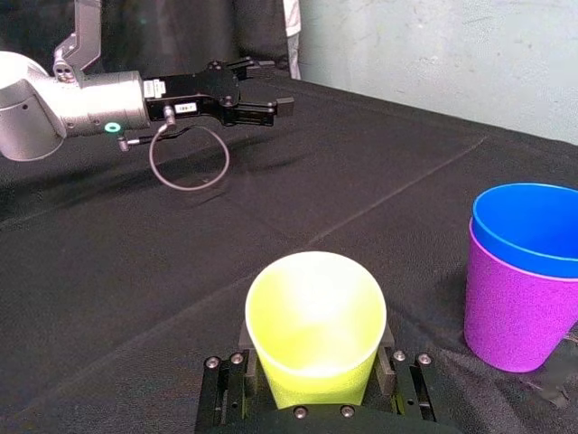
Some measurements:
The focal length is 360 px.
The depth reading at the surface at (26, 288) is 30.8 cm.
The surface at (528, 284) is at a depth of 15.6 cm.
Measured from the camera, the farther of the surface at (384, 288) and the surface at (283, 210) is the surface at (283, 210).
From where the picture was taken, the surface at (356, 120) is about 55.0 cm away.
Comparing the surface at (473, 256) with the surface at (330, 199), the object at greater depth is the surface at (330, 199).
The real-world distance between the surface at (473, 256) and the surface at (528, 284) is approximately 3.1 cm.
